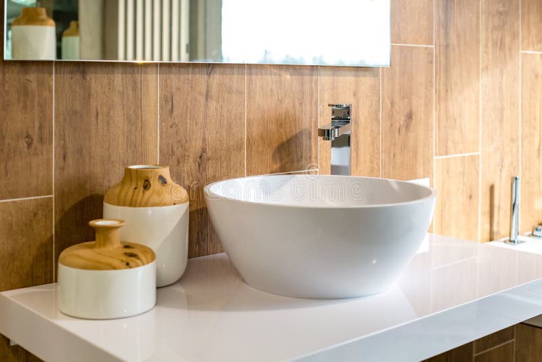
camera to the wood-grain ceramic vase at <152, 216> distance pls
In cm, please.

Depth: 178.8 cm.

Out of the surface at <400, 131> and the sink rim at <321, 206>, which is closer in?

The sink rim at <321, 206> is the nearer one.

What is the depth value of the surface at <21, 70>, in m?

It's about 1.775 m away.

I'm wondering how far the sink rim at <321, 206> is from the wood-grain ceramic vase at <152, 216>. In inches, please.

About 12.5 in apart.

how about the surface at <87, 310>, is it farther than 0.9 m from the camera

yes

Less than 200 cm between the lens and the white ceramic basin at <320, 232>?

yes

